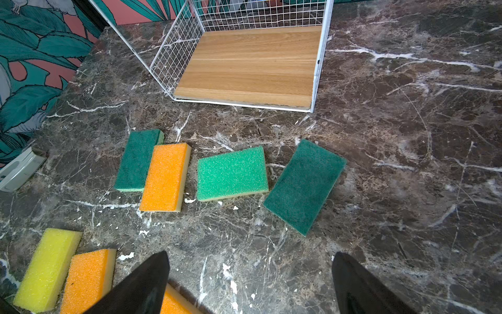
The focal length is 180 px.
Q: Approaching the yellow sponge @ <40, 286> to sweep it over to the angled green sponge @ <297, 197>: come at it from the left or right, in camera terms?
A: Left
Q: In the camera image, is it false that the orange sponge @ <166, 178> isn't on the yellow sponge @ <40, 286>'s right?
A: Yes
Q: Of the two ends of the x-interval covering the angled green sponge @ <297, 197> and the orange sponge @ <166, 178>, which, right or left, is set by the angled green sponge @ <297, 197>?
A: Right
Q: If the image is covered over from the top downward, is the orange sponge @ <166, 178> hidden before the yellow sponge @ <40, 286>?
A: Yes
